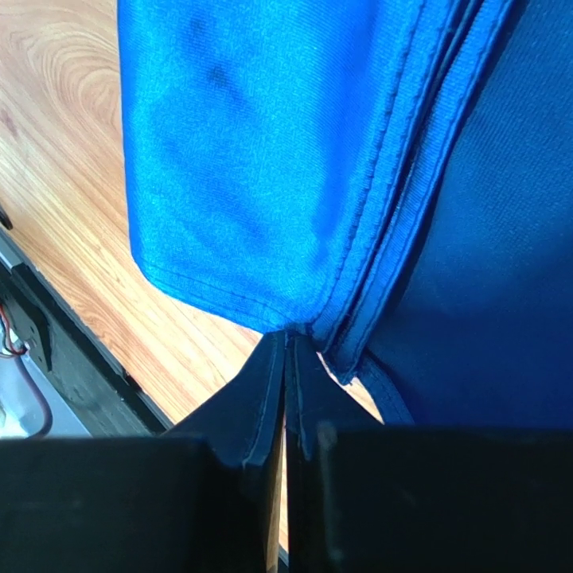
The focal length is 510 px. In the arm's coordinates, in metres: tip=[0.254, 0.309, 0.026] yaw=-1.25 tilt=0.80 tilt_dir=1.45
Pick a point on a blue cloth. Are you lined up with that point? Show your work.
Blue cloth: pixel (469, 188)
Spot straight below the gripper: (309, 325)
Error right in the picture ~ 0.042 m
Error up in the picture ~ 0.057 m
Picture right, in the arm's axes = (cos(yaw), sin(yaw)) = (cos(-1.25), sin(-1.25)) = (0.315, -0.949)
Picture up, in the arm's axes = (-sin(yaw), cos(yaw)) = (0.949, 0.315)
Move = error right * picture right + error up * picture up = 0.042 * (0.315, -0.949) + 0.057 * (0.949, 0.315) = (0.067, -0.022) m
New position = tip + move = (0.254, 0.309) + (0.067, -0.022) = (0.321, 0.287) m
Distance to move = sqrt(0.067**2 + (-0.022)**2) = 0.071 m
Lined up (within 0.02 m)? 0.071 >= 0.02, so no
